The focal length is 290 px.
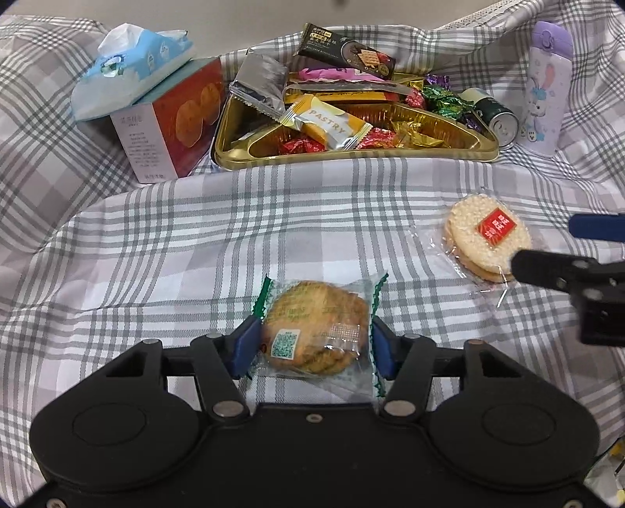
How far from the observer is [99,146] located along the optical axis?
0.765 feet

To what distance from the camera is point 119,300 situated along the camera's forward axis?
0.18 m

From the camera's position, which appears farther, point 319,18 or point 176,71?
point 319,18

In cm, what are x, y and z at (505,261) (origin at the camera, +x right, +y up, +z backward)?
(13.2, -0.4, -17.1)

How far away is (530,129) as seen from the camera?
0.29 m

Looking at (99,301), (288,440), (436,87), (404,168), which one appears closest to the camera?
(288,440)

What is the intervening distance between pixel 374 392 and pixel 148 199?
0.23 metres

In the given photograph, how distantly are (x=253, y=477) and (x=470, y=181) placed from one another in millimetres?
277

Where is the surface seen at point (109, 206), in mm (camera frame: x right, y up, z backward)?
(-186, 44, -213)

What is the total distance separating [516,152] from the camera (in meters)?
0.29

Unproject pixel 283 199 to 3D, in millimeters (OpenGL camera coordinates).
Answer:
(-26, 45, -233)

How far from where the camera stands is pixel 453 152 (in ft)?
0.80

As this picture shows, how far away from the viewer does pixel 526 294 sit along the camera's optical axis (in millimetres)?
170

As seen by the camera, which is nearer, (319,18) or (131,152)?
(131,152)

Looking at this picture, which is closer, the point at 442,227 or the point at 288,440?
the point at 288,440

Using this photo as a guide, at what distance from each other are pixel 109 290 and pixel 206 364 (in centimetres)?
16.9

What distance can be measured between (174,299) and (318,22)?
0.39 meters

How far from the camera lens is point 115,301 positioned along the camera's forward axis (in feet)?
0.59

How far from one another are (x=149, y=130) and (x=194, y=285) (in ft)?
0.53

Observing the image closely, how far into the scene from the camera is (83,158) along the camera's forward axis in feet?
0.70

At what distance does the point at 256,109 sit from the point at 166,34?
167mm

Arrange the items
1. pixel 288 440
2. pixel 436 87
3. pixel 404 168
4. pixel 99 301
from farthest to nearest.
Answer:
pixel 436 87
pixel 404 168
pixel 99 301
pixel 288 440

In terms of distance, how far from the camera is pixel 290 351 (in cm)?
13.0
